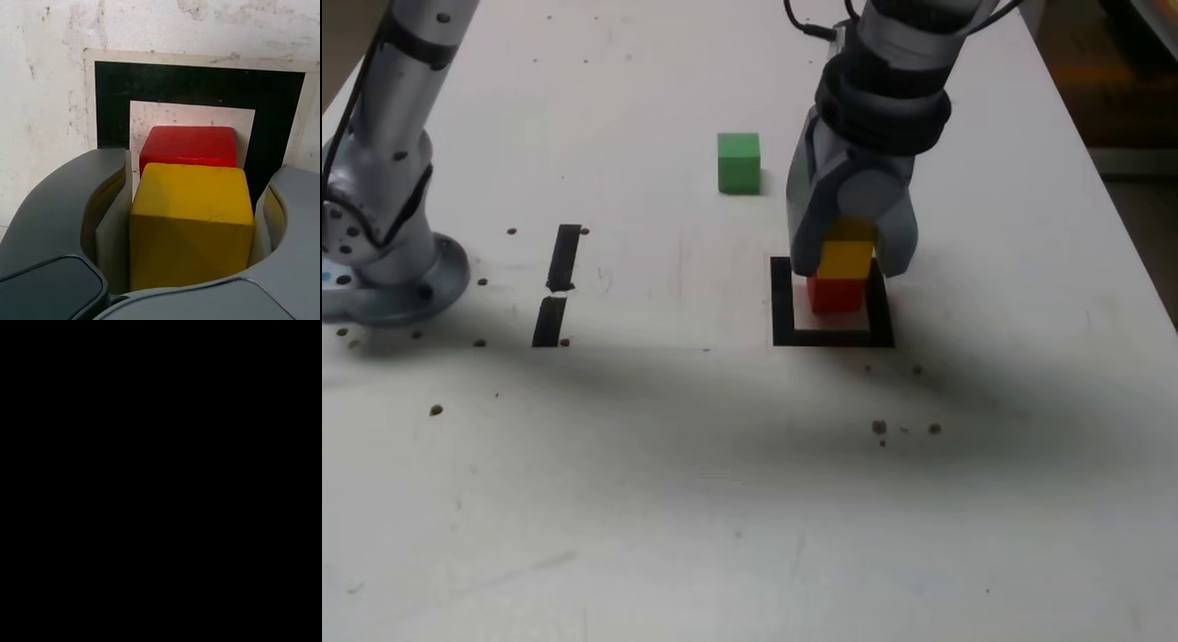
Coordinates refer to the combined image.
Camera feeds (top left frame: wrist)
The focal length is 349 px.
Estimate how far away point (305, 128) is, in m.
0.165
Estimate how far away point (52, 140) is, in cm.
19.7
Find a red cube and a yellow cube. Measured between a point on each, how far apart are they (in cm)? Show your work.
Red cube: at (188, 147), depth ≈ 15.3 cm
Yellow cube: at (190, 224), depth ≈ 11.1 cm
Gap in the image plane ≈ 3.1 cm
Depth gap = 15.3 − 11.1 = 4.2 cm
Straight-line distance = √(gap in the image plane² + depth gap²) = √(3.1² + 4.2²) = 5.2 cm
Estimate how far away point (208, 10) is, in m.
0.149
